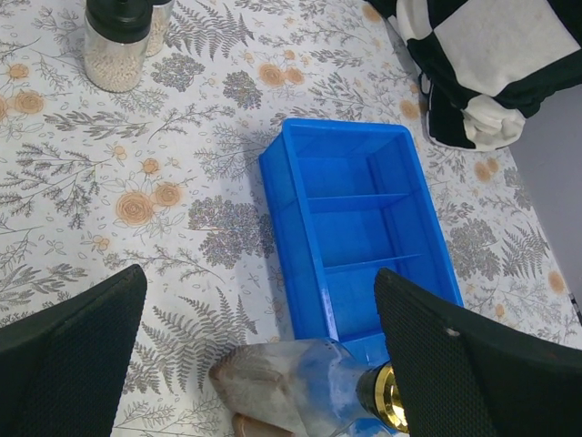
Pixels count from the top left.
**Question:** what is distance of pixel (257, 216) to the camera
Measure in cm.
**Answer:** 49.0

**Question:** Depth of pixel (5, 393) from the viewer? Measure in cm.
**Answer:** 6.5

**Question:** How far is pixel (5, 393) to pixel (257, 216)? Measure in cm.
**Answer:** 42.6

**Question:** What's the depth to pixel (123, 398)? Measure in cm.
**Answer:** 36.0

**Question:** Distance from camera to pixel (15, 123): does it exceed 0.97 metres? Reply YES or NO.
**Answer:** NO

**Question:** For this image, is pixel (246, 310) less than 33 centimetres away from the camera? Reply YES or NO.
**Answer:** NO

